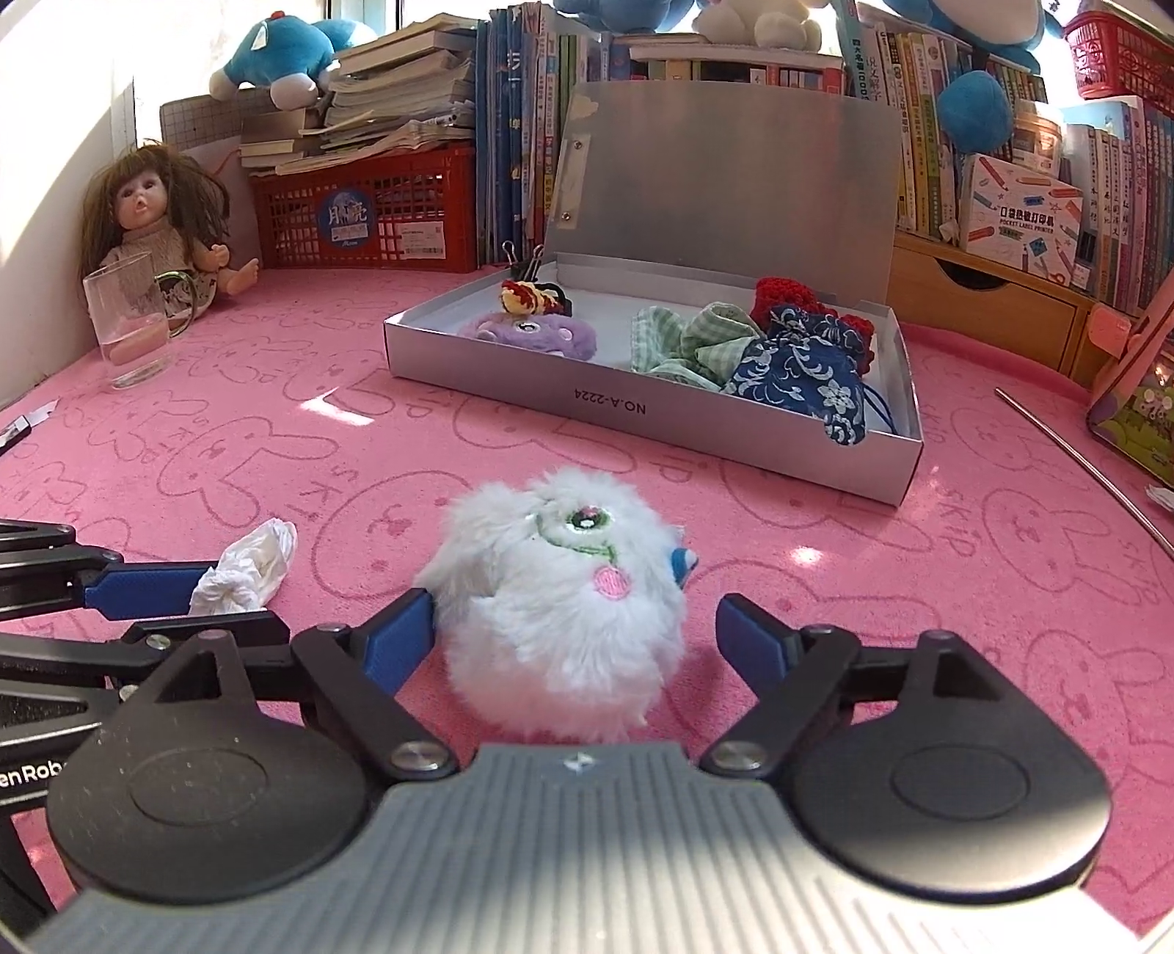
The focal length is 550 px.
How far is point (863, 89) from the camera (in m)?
0.36
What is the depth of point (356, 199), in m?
0.56
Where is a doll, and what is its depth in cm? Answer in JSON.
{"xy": [158, 227], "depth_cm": 42.5}
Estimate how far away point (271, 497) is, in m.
0.23
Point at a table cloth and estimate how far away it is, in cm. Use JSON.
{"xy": [954, 587], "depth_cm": 17.9}
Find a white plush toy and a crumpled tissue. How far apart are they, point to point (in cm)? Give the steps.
White plush toy: at (560, 601), depth ≈ 11.5 cm
Crumpled tissue: at (245, 565), depth ≈ 15.3 cm
Difference across the image ≈ 10.6 cm
Depth difference = 15.3 - 11.5 = 3.8 cm
Distance = sqrt(difference across the image^2 + depth difference^2) = sqrt(10.6^2 + 3.8^2) = 11.3 cm
